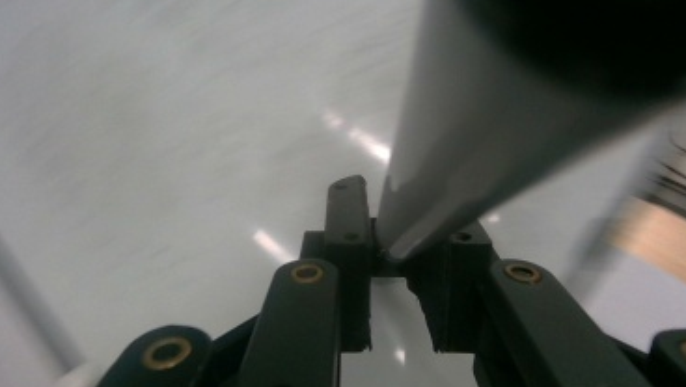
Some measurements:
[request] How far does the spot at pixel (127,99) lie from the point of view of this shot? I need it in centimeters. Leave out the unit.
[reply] 18
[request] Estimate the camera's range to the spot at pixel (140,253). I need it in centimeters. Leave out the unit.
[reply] 16
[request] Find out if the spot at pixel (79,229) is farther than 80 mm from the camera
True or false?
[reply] true
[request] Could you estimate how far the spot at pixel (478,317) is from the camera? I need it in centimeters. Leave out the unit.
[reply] 8
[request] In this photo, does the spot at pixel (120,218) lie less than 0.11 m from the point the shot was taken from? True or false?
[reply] false
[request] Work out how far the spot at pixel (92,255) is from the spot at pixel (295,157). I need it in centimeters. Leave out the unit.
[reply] 10
